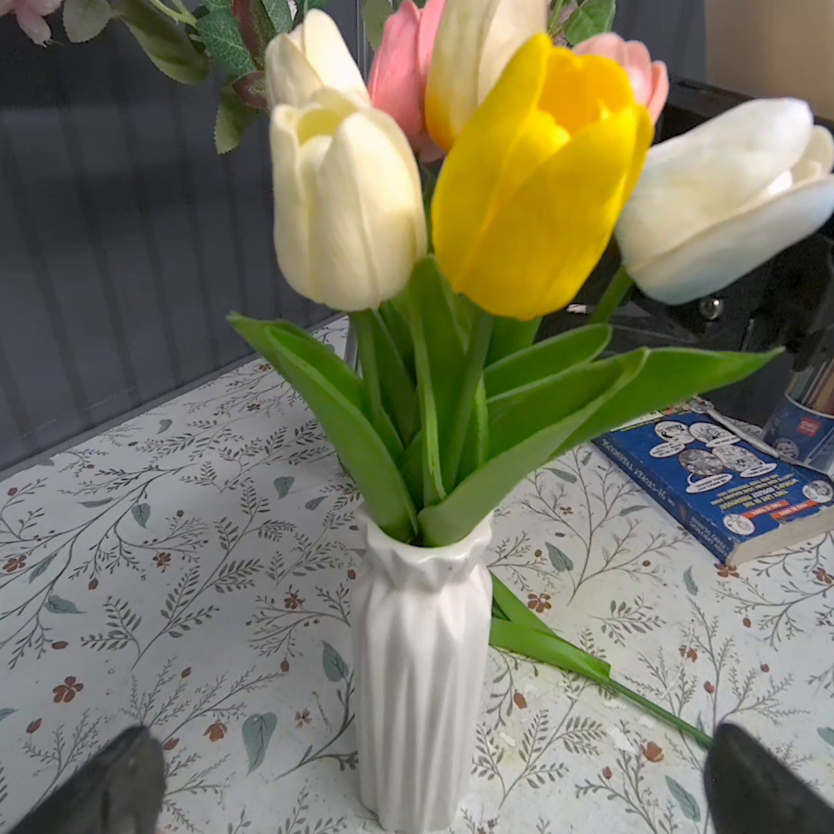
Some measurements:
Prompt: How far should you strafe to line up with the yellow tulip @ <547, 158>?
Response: 0.7 inches right

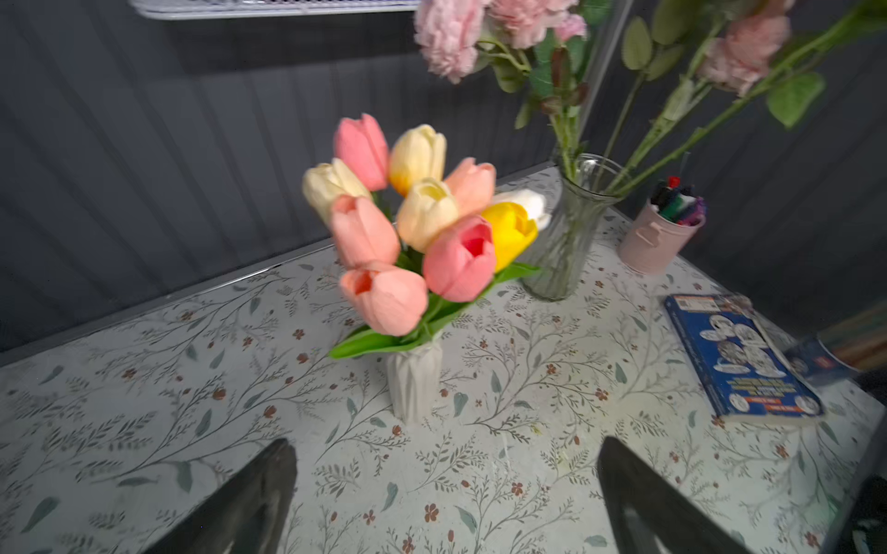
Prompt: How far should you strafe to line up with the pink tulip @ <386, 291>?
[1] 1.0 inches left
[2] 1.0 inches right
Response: [1] 1.0 inches left

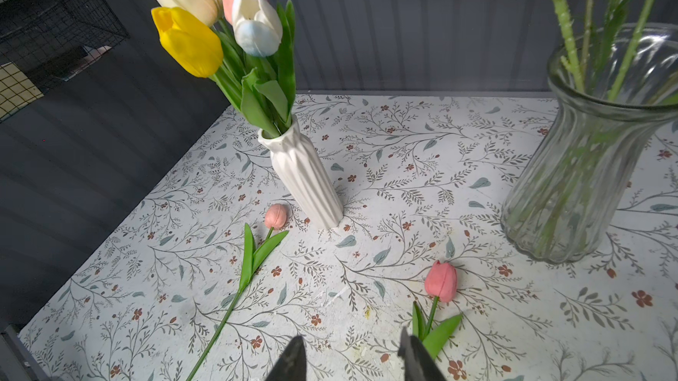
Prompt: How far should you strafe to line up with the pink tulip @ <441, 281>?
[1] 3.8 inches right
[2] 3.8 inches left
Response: [1] 3.8 inches right

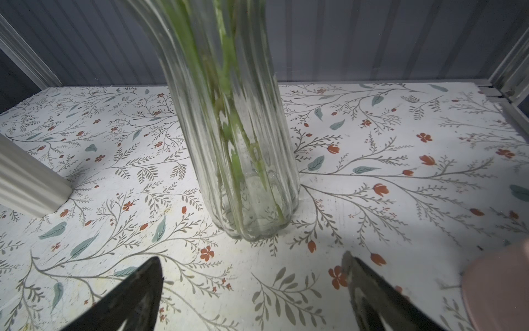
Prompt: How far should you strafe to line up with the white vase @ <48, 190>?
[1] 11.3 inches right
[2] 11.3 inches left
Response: [2] 11.3 inches left

